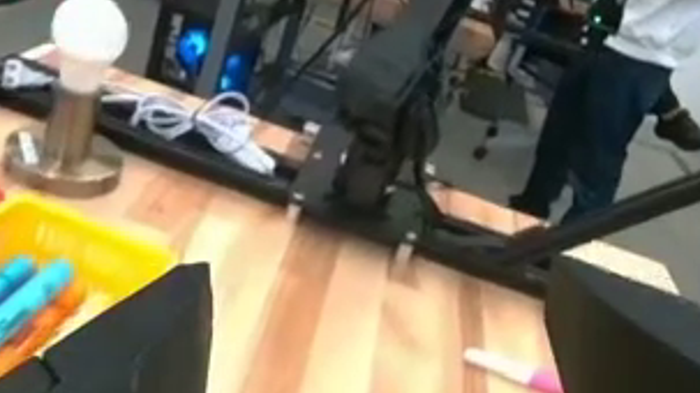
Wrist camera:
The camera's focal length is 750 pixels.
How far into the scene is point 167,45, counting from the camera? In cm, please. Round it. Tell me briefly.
Depth: 260 centimetres.
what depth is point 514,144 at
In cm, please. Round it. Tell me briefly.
Around 357 centimetres.
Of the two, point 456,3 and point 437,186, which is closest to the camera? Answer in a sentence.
That's point 456,3.
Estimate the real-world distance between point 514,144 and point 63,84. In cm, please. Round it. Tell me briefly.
Approximately 315 centimetres.
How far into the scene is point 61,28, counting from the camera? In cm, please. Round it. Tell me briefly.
Estimated at 56 centimetres.
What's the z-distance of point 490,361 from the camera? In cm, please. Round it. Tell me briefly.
About 58 centimetres.
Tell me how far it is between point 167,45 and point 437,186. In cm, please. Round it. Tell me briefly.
Straight line: 197 centimetres.
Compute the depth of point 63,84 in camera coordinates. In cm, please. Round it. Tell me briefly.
58 centimetres, roughly.
